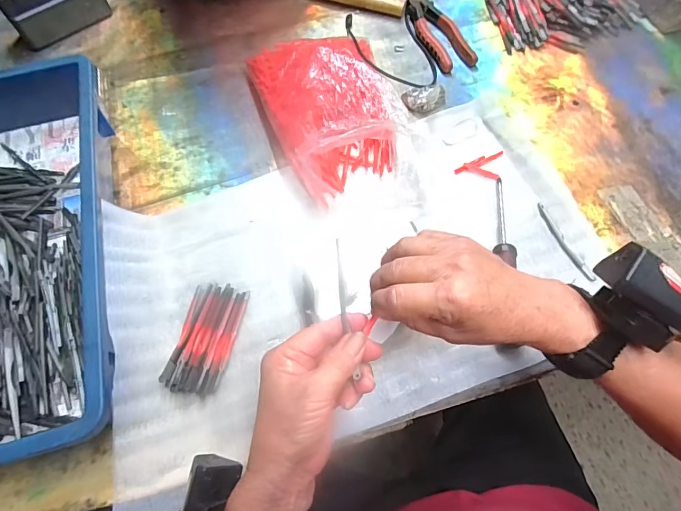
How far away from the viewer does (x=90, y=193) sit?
0.390 meters

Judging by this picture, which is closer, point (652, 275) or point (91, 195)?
point (652, 275)

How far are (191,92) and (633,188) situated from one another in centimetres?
57.9

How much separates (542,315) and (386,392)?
168 mm

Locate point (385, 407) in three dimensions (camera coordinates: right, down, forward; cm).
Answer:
(4.1, 13.9, 36.3)

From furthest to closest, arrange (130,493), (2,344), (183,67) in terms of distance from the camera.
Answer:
1. (183,67)
2. (2,344)
3. (130,493)

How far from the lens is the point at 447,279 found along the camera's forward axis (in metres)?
0.250

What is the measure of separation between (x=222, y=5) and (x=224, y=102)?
8.21 inches

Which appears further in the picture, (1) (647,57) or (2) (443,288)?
(1) (647,57)

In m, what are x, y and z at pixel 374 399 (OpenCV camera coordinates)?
(0.031, 0.133, 0.365)

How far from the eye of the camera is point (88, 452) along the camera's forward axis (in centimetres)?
36.3

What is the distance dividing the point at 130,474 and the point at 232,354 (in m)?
0.128

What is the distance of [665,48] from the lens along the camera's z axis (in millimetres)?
588

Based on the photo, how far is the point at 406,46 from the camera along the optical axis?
58.5 cm

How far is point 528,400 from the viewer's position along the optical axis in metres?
0.475

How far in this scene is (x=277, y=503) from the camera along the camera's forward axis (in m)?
0.240

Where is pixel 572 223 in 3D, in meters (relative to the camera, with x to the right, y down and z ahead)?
(0.264, -0.036, 0.452)

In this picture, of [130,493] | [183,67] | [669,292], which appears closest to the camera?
[669,292]

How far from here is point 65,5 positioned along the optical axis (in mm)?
573

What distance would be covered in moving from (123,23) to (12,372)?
525 mm

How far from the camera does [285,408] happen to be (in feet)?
0.811

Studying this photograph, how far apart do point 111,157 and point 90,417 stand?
331mm

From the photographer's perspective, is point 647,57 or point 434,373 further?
point 647,57
